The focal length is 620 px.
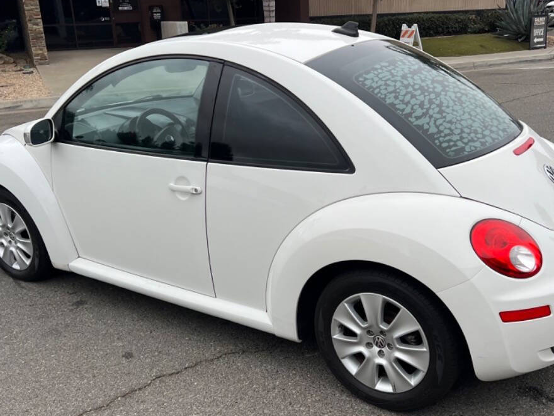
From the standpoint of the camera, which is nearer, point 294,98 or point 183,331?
point 294,98

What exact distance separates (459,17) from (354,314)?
2222 centimetres

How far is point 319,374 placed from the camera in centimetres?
313

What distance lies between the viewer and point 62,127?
3808 millimetres

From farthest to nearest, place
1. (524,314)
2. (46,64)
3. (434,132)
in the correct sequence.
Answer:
1. (46,64)
2. (434,132)
3. (524,314)

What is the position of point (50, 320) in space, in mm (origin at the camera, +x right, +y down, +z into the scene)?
(-1371, 680, 3772)

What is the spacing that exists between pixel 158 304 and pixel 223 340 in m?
0.64

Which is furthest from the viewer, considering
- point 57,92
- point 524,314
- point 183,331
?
point 57,92

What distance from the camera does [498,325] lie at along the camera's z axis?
94.4 inches

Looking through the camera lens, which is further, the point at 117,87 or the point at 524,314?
the point at 117,87

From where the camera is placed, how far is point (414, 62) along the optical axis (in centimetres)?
341

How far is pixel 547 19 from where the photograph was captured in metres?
18.8

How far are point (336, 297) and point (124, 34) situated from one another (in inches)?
811

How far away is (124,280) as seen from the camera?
362cm

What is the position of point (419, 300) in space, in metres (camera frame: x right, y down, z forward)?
(0.58, 0.37, 2.51)

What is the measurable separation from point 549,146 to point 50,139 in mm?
2894

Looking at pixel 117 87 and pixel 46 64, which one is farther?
pixel 46 64

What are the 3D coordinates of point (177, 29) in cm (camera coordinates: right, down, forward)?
(-296, -529, 1890)

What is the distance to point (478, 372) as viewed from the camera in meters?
2.53

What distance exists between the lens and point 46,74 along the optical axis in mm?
15507

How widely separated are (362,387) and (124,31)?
20.7m

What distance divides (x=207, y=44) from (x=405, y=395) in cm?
197

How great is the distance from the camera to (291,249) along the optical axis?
2.83 meters
